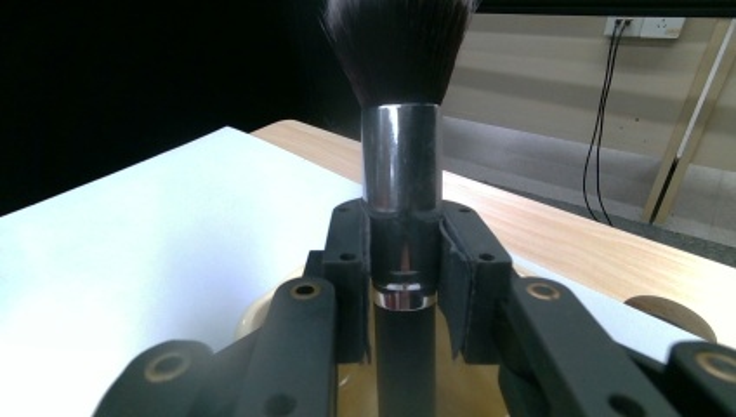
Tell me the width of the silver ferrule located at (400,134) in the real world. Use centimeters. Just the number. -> 1.9
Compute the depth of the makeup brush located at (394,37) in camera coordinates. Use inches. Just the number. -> 3.2
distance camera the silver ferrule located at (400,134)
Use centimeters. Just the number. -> 8.9
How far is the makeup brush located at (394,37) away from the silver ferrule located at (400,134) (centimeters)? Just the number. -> 2.1
